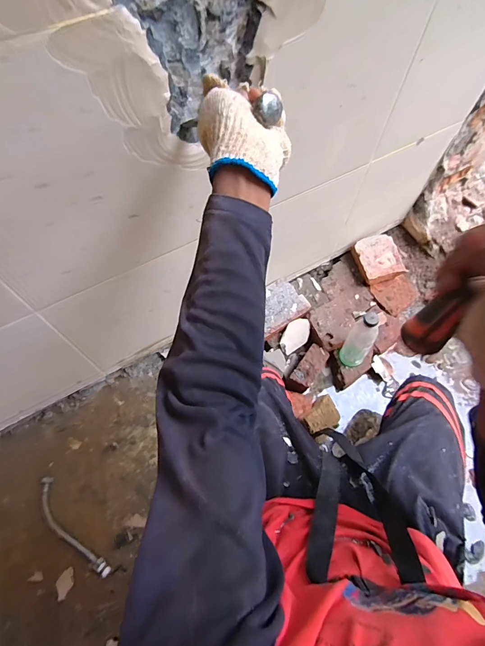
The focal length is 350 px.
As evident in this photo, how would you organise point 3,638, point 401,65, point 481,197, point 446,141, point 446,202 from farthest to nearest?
point 481,197, point 446,202, point 446,141, point 3,638, point 401,65

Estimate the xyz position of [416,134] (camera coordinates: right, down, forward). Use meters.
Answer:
(0.346, -0.375, 0.705)

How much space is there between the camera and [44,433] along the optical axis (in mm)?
815

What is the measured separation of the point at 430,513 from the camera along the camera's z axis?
0.52 meters

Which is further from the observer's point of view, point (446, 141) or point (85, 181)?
point (446, 141)

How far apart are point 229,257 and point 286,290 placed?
589 millimetres

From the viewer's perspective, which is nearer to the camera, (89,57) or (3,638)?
(89,57)

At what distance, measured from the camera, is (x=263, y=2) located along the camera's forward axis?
0.36m

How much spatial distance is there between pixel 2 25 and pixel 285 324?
0.69 meters

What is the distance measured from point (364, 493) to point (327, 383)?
340 mm

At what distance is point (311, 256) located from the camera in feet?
2.98

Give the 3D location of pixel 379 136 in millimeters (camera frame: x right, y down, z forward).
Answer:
(250, -340, 647)

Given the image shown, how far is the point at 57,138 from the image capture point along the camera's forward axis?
0.36 meters

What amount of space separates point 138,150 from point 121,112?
4.8 centimetres

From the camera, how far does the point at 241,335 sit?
1.016ft

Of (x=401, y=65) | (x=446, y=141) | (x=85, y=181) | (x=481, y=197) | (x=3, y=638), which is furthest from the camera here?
(x=481, y=197)

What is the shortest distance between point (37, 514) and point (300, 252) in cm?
81.7

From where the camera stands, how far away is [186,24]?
352 mm

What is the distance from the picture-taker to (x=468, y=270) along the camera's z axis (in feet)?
0.79

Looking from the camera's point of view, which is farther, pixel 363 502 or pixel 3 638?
pixel 3 638

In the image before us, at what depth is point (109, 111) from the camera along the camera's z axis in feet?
1.21

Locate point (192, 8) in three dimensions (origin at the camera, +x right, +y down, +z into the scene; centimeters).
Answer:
(-4.8, -30.5, 34.4)

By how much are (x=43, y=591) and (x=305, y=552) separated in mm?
548
